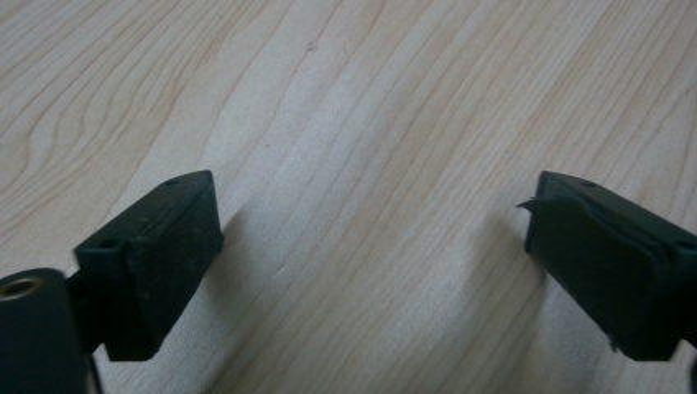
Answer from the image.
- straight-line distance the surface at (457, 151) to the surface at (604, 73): 2.5 in
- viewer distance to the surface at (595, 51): 5.0 in
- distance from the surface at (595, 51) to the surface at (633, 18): 1.0 in
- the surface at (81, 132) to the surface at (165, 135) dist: 1.1 in
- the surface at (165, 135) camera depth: 4.4 in
